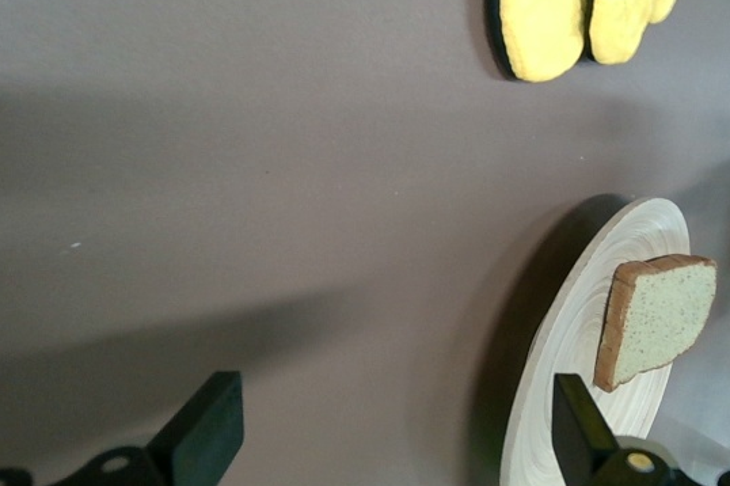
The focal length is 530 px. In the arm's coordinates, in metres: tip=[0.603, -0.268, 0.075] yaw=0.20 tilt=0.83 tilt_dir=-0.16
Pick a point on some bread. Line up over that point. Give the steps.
Bread: pixel (662, 296)
Spot straight below the gripper: (276, 294)
Error right in the picture ≈ 0.325 m
Error up in the picture ≈ -0.134 m
Picture right, in the arm's axes = (cos(yaw), sin(yaw)) = (cos(0.20), sin(0.20)) = (0.980, 0.199)
Picture up, in the arm's axes = (-sin(yaw), cos(yaw)) = (-0.199, 0.980)
Move = error right × picture right + error up × picture up = 0.325 × (0.980, 0.199) + (-0.134) × (-0.199, 0.980) = (0.345, -0.067) m
Target = tip + move = (0.603, -0.268) + (0.345, -0.067) = (0.948, -0.335) m
Distance to move = √(0.345² + (-0.067)²) = 0.351 m
Lined up before the move (within 0.02 m)? 0.351 ≥ 0.02, so no
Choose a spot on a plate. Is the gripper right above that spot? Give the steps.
Plate: pixel (650, 228)
Spot straight below the gripper: (276, 294)
Error right in the picture ≈ 0.313 m
Error up in the picture ≈ -0.071 m, ignoring height (the point only appears above the landing spot because of the viewpoint)
Picture right, in the arm's axes = (cos(yaw), sin(yaw)) = (cos(0.20), sin(0.20)) = (0.980, 0.199)
Picture up, in the arm's axes = (-sin(yaw), cos(yaw)) = (-0.199, 0.980)
Move = error right × picture right + error up × picture up = 0.313 × (0.980, 0.199) + (-0.071) × (-0.199, 0.980) = (0.321, -0.007) m
Target = tip + move = (0.603, -0.268) + (0.321, -0.007) = (0.924, -0.275) m
Distance to move = √(0.321² + (-0.007)²) = 0.321 m
Lined up (within 0.02 m)? 0.321 ≥ 0.02, so no
